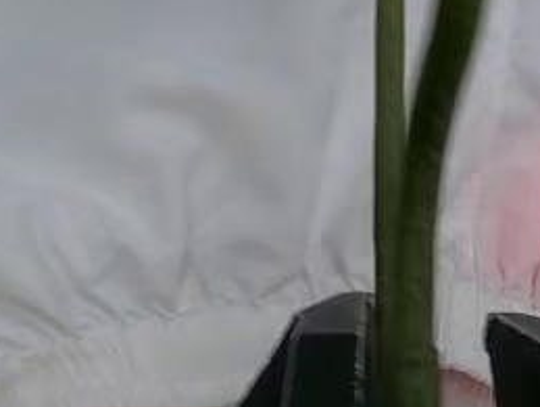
The z-distance from the camera to point (516, 155) is 24.8cm.
Point (184, 232) has a depth from the camera of 22.7cm.
The distance from the camera to point (36, 238) is 22.1cm.
Measured from the camera, point (295, 97) is 24.2cm away.
The distance between the lens and point (157, 72) is 23.8cm.
